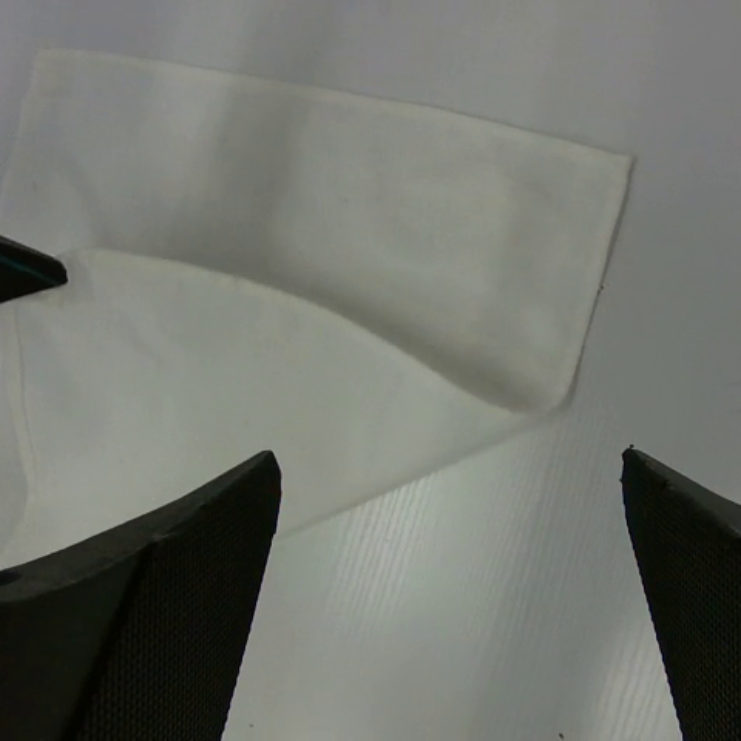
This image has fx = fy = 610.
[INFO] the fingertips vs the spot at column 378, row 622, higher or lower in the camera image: higher
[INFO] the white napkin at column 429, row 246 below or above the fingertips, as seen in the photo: above
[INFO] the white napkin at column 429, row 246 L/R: left
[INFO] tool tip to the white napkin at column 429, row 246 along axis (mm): 215
